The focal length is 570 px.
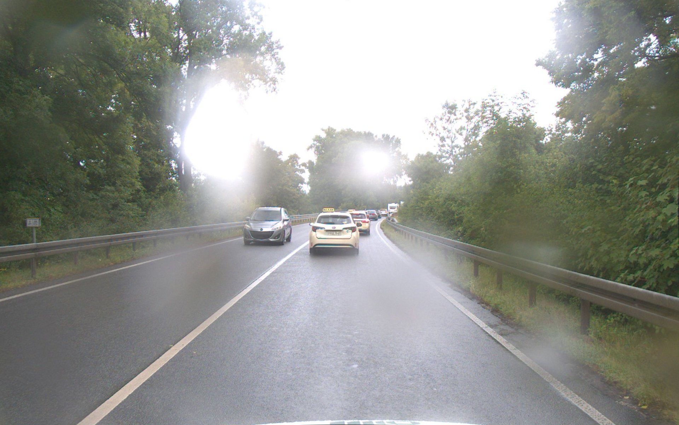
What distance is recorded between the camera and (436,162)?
164 ft

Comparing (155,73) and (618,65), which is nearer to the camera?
(618,65)

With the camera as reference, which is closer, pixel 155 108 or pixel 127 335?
pixel 127 335

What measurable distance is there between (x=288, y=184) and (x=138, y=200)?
4194 cm

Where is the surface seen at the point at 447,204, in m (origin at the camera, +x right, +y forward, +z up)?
(4.15, 23.02, 0.17)

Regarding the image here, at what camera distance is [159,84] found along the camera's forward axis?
20.6 metres

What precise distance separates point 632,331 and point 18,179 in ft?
55.8

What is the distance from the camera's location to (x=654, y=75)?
11764 millimetres

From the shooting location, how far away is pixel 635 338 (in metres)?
7.10

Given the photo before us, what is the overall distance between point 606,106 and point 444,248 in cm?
906

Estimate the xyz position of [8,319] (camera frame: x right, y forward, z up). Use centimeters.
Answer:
(-476, 807, -148)

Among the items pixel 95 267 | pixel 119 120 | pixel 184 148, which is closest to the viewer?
pixel 95 267

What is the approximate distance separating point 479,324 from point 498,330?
36cm

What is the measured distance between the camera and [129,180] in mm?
27464

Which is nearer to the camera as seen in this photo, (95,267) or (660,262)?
(660,262)

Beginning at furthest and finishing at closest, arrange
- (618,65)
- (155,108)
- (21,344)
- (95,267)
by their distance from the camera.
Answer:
1. (155,108)
2. (95,267)
3. (618,65)
4. (21,344)

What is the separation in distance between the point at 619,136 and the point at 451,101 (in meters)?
35.1

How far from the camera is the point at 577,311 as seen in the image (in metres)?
9.49

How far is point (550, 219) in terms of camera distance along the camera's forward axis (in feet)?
34.2

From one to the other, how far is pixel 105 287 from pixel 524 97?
13.2m

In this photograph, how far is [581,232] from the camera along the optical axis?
8.97 meters

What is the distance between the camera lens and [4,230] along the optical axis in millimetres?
15977

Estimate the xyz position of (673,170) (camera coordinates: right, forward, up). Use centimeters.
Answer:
(451, 783, 50)
